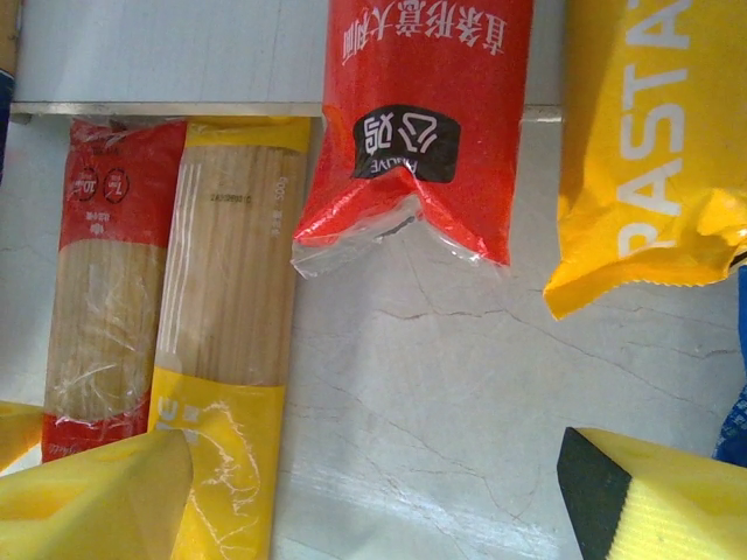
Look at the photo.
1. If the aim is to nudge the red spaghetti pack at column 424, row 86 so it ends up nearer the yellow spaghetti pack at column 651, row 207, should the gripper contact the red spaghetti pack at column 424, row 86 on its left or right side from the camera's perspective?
left
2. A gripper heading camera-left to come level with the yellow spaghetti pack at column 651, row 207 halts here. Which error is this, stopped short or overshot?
overshot
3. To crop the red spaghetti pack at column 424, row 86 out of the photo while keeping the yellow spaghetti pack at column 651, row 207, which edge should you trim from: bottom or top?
top
